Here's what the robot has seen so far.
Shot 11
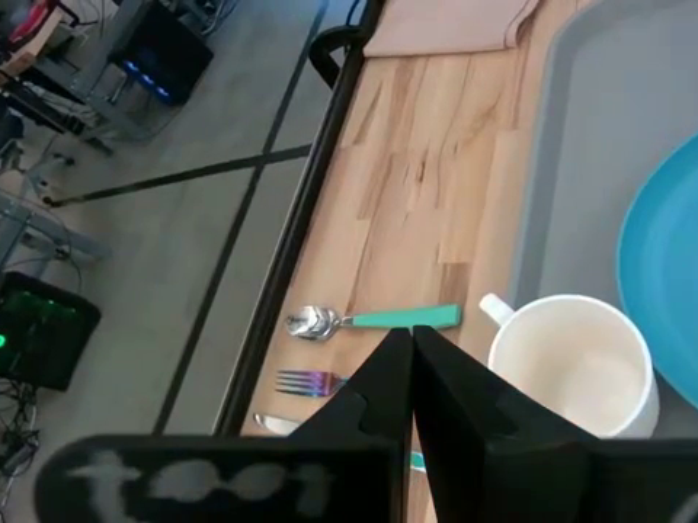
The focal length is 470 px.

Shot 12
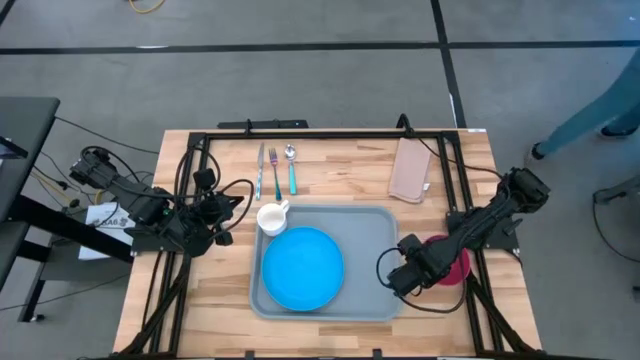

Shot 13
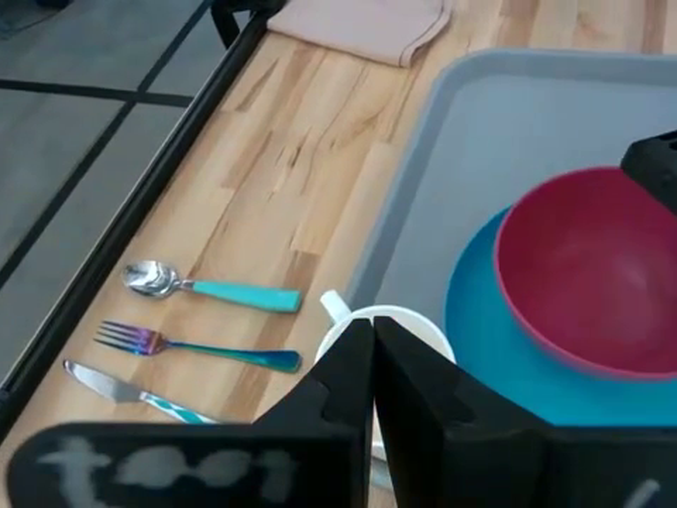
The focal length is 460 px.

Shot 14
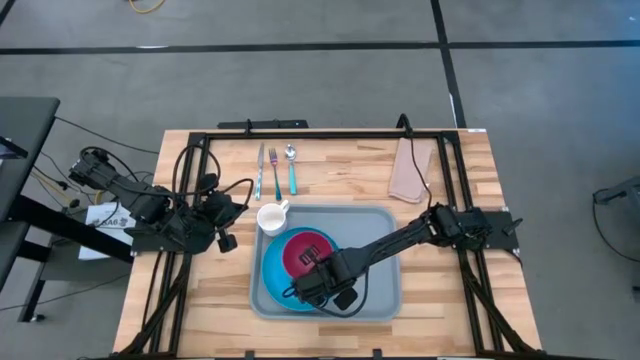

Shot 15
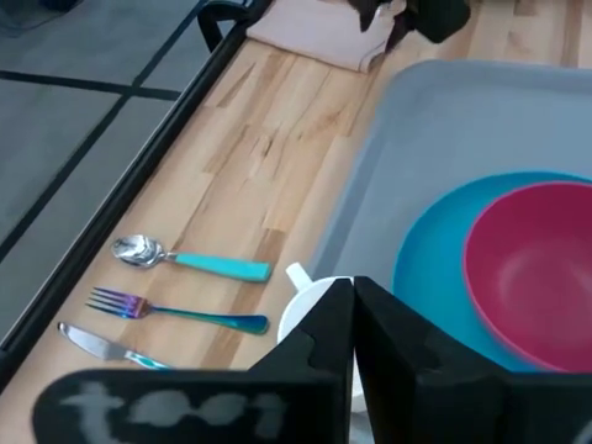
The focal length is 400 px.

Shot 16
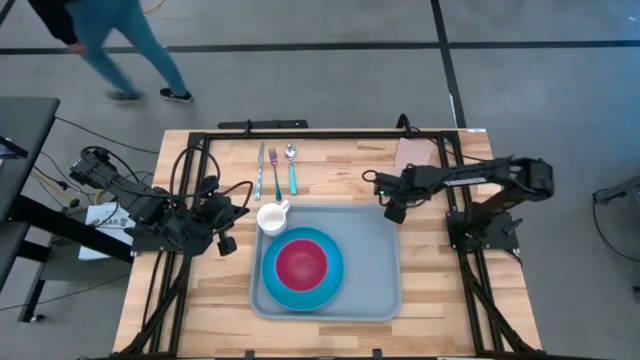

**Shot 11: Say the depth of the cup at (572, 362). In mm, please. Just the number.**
317

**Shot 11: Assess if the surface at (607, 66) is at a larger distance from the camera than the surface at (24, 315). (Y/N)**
N

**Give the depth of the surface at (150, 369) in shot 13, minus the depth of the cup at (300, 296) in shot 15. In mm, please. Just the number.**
119

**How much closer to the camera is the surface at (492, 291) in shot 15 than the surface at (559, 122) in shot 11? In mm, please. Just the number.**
105

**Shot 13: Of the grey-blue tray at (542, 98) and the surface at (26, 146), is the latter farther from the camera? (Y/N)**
Y

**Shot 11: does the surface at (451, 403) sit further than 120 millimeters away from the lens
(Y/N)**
N

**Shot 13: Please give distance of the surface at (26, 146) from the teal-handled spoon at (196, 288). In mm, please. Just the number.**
2335

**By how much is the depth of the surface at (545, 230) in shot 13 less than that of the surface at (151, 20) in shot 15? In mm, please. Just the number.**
2321

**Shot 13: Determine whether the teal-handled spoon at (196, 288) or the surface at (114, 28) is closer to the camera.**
teal-handled spoon at (196, 288)

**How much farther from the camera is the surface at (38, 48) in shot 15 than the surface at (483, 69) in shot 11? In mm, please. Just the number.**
2242

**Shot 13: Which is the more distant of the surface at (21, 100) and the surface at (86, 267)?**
surface at (21, 100)

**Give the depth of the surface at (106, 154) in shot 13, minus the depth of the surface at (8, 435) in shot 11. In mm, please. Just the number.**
-533

